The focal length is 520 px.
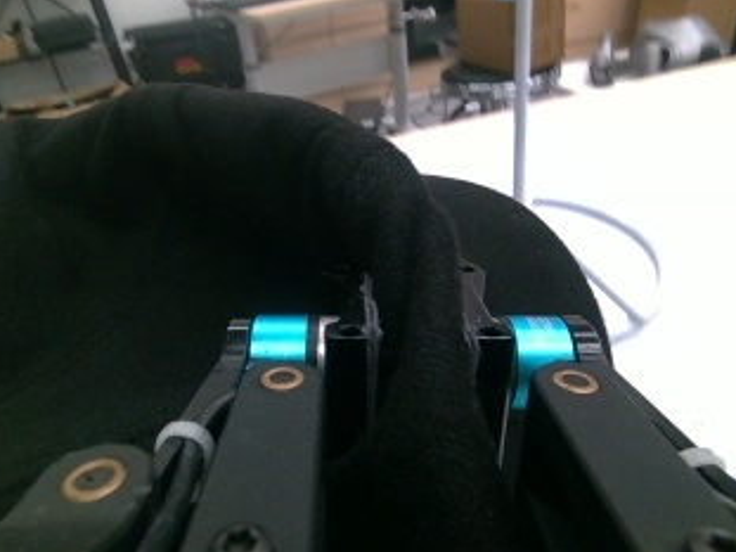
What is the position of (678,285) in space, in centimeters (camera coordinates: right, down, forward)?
(14.5, 0.4, 24.5)

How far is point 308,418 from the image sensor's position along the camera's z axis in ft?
0.215

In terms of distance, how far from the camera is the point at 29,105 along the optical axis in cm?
242.8

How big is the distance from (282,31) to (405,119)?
2.452 ft

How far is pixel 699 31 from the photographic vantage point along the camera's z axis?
7.045 feet

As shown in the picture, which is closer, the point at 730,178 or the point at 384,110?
the point at 730,178

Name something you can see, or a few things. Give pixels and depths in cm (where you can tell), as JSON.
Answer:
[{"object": "black hat brim", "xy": [424, 392], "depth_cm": 7.4}, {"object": "black fabric", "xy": [107, 299]}]

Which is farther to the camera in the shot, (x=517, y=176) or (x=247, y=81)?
(x=247, y=81)

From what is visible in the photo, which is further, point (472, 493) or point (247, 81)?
point (247, 81)

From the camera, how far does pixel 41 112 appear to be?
2316 mm

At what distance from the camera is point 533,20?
1262 millimetres

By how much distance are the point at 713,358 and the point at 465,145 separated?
25.9 cm

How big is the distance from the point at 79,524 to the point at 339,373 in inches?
1.78

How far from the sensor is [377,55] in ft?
6.254

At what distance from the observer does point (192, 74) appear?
2572 mm

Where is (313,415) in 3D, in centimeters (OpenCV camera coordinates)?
(-0.7, 1.8, 6.6)

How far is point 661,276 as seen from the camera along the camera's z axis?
0.810 feet

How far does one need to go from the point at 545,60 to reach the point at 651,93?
39.12 inches
